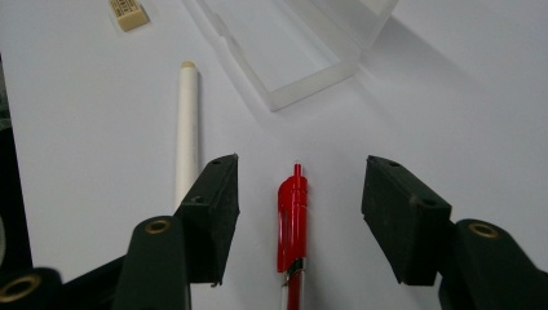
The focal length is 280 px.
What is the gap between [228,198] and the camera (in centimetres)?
8.6

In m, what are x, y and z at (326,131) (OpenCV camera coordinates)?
(0.034, -0.015, 0.179)

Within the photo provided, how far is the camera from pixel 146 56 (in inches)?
8.94

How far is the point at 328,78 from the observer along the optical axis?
0.190 metres

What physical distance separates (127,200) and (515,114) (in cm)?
24.5

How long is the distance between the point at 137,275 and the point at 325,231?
0.110 m

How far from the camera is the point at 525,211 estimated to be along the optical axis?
0.477 ft

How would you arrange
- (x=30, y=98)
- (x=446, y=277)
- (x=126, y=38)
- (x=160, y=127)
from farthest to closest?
(x=126, y=38), (x=30, y=98), (x=160, y=127), (x=446, y=277)

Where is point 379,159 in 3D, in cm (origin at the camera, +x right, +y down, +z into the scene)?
(3.6, 0.2, 9.6)

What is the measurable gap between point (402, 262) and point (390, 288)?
69 millimetres

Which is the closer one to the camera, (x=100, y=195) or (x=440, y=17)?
(x=100, y=195)

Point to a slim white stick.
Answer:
[188, 123]

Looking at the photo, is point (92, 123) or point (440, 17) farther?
point (440, 17)

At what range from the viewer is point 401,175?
8.5cm

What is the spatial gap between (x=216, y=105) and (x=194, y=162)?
1.94 inches

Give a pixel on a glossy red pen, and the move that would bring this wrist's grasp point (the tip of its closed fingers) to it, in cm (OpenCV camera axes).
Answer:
(294,220), offset (0.2, 2.7, 3.2)

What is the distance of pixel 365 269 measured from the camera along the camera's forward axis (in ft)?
0.451

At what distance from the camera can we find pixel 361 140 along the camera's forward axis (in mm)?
174

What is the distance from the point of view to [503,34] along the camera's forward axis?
210mm
